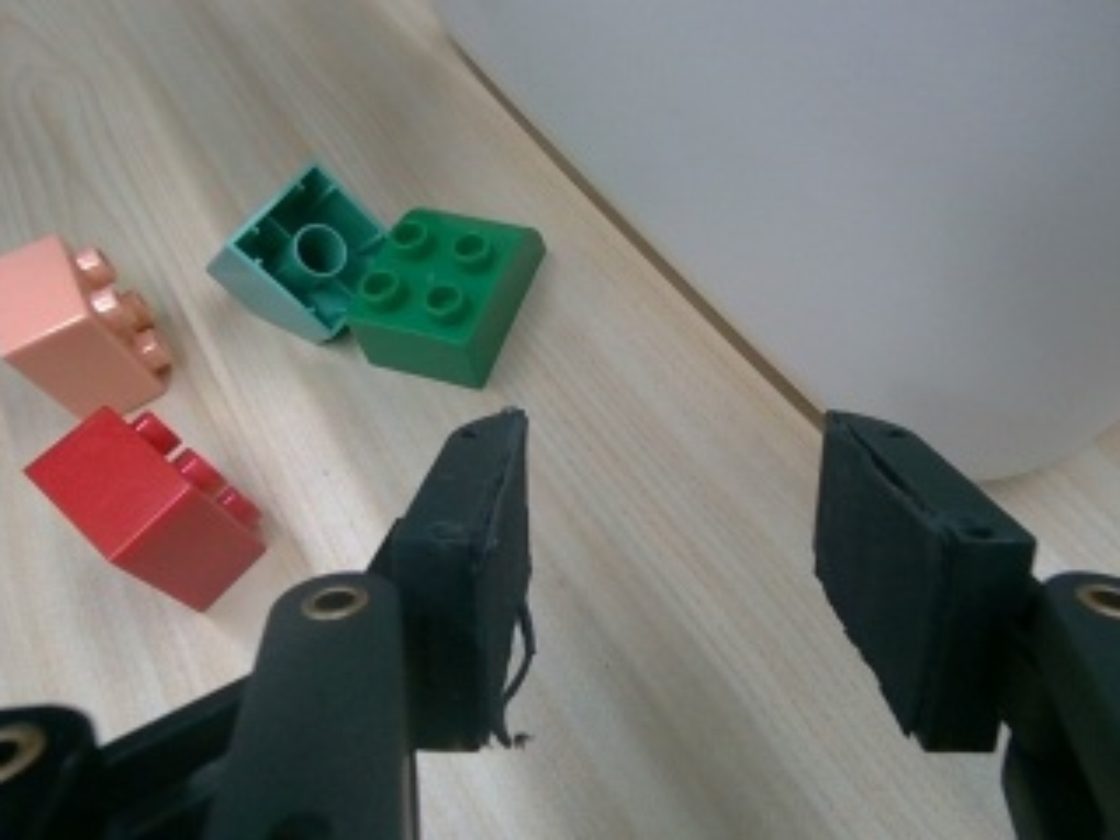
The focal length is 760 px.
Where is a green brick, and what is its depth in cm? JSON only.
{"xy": [446, 295], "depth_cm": 17.6}
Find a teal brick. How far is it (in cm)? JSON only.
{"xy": [285, 264], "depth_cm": 18.9}
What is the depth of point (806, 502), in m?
0.166
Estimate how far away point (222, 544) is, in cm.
15.4
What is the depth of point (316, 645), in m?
0.062
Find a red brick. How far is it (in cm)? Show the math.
Pixel: (145, 509)
Endpoints: (77, 429), (231, 582)
Size in the image = √((231 − 77)² + (582 − 429)²) = 217 px
Actual size ≈ 4.2 cm
Depth = focal length × actual size / size in the image = 760 × 4.2 / 217 = 14.7 cm
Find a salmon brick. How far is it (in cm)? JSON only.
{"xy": [61, 323], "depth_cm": 16.3}
